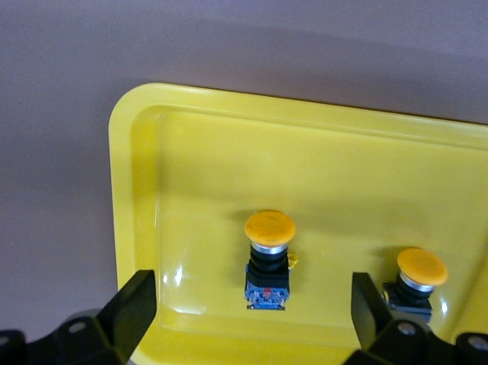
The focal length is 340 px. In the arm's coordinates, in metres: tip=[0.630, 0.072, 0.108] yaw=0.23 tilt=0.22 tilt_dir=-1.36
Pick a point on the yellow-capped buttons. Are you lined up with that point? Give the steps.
Yellow-capped buttons: pixel (270, 257)
Spot straight below the gripper: (264, 187)
Gap right in the image: about 0.004 m
Gap up in the image: about -0.045 m
Image right, in the arm's axes = (cos(yaw), sin(yaw)) = (cos(0.23), sin(0.23)) = (0.974, 0.228)
Image up, in the arm's axes = (-sin(yaw), cos(yaw)) = (-0.228, 0.974)
Move = gap right * image right + gap up * image up = 0.004 * (0.974, 0.228) + (-0.045) * (-0.228, 0.974) = (0.014, -0.043) m
Target = tip + move = (0.630, 0.072) + (0.014, -0.043) = (0.644, 0.029) m
Length of the move = sqrt(0.014^2 + (-0.043)^2) = 0.045 m
Lined up (within 0.02 m)? 0.045 >= 0.02, so no
